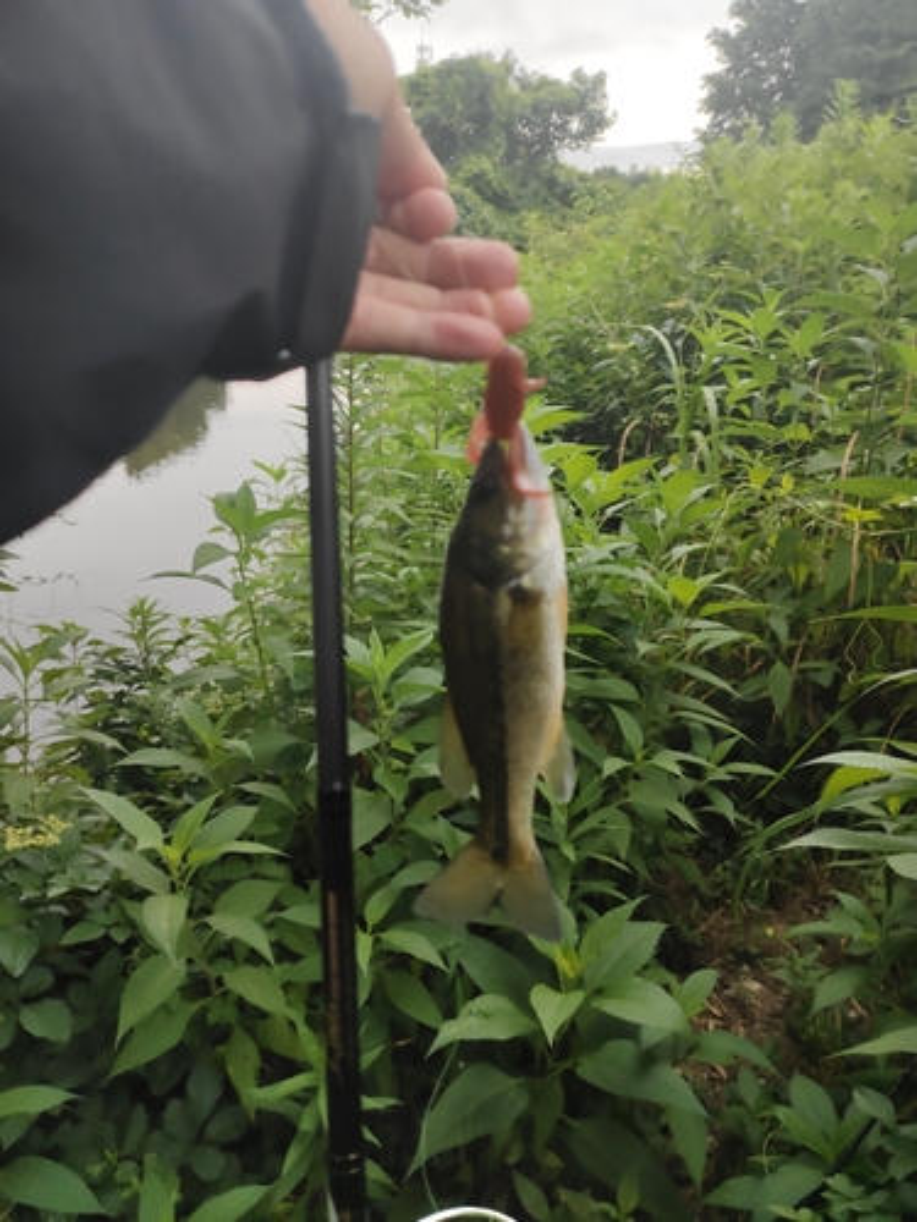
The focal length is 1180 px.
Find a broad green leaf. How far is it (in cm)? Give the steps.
Location: (637, 1076)
Edges: (583, 1057), (705, 1113)
Span in pixels = √((705 - 583)² + (1113 - 1057)²) = 134 px
True span ≈ 8.8 cm
Distance = focal length × true span / span in pixels = 1180 × 8.8 / 134 = 77.5 cm
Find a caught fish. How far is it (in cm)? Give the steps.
Location: (504, 678)
Edges: (509, 917), (514, 350)
Span in pixels = √((514 - 509)² + (917 - 350)²) = 567 px
True span ≈ 24.6 cm
Distance = focal length × true span / span in pixels = 1180 × 24.6 / 567 = 51.2 cm
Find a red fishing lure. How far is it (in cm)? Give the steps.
Location: (504, 414)
Edges: (507, 345), (517, 490)
Span in pixels = √((517 - 507)² + (490 - 345)²) = 145 px
True span ≈ 5.6 cm
Distance = focal length × true span / span in pixels = 1180 × 5.6 / 145 = 45.6 cm
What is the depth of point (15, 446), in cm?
47.8
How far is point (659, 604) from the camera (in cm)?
102.7
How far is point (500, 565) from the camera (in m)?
0.498
